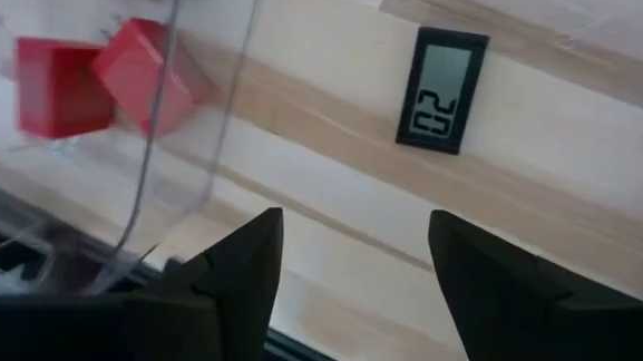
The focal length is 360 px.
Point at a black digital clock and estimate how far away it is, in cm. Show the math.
Position in the image: (450, 50)
Edge pixels: (429, 148), (454, 32)
Size in pixels = √((454 - 429)² + (148 - 32)²) = 119 px
True size ≈ 6.3 cm
Depth = focal length · true size / size in pixels = 360 · 6.3 / 119 = 19.1 cm
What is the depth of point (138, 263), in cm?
28.8
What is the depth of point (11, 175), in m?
0.297
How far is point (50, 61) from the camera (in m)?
0.203
